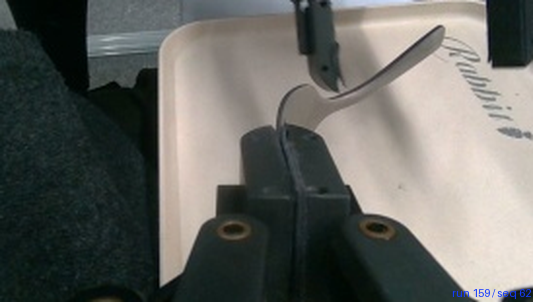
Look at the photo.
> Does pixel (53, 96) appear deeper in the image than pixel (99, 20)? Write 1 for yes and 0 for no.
0
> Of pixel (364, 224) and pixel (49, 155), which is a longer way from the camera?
Pixel (49, 155)
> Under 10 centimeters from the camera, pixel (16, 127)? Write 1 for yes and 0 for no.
0
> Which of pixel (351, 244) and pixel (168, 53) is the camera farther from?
Pixel (168, 53)
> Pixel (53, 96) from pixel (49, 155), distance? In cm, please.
Approximately 4.4 centimeters
